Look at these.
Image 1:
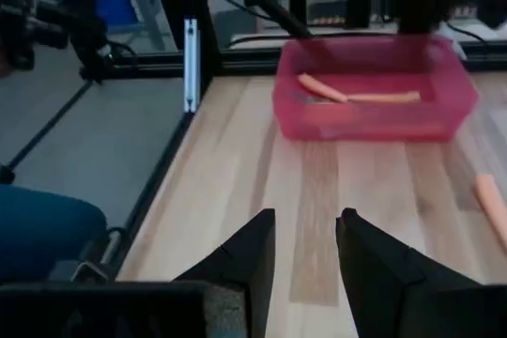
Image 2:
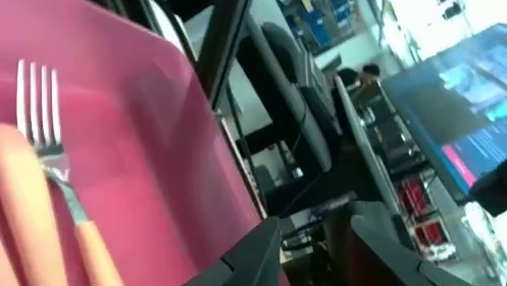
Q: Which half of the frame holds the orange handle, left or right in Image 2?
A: left
